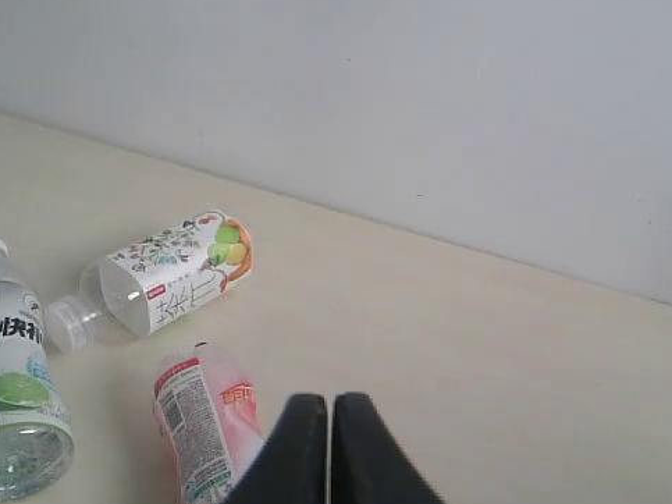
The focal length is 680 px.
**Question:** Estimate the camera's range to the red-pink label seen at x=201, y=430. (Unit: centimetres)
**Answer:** 41.1 cm

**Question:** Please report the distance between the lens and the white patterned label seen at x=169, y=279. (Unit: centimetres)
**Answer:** 52.9 cm

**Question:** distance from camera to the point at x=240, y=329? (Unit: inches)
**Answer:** 22.3 in

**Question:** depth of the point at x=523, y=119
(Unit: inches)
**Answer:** 23.8 in

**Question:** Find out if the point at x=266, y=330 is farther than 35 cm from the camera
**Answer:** Yes

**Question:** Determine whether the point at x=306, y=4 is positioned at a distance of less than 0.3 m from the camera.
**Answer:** No

